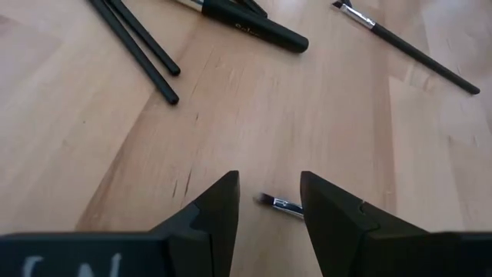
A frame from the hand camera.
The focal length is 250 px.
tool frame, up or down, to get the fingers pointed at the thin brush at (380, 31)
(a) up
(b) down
(a)
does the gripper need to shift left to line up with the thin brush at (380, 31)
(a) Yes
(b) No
(b)
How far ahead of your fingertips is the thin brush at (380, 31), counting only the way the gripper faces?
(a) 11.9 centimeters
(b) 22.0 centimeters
(a)
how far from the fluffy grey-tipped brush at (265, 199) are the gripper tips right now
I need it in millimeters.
9 millimeters
